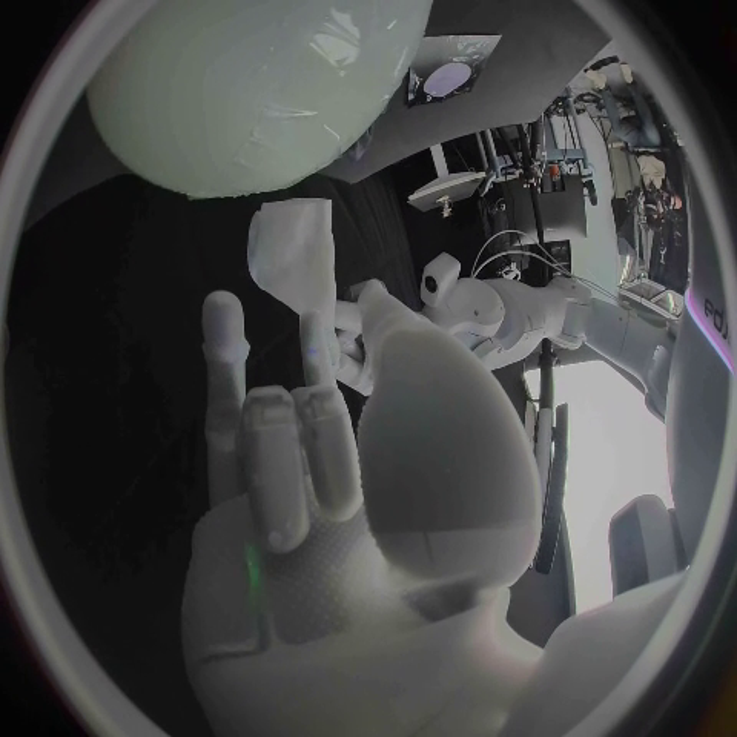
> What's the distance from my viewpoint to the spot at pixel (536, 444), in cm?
42.6 centimetres.
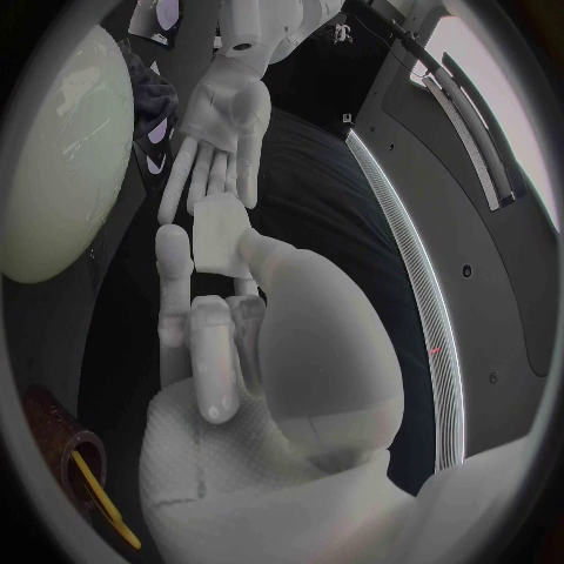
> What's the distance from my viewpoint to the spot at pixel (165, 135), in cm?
25.0 centimetres.
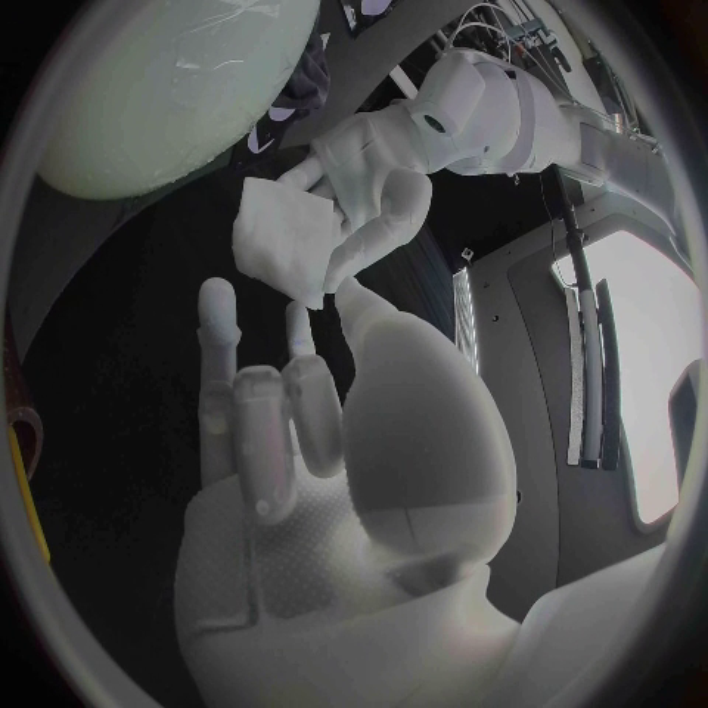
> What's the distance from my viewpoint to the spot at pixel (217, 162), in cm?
22.4 centimetres.
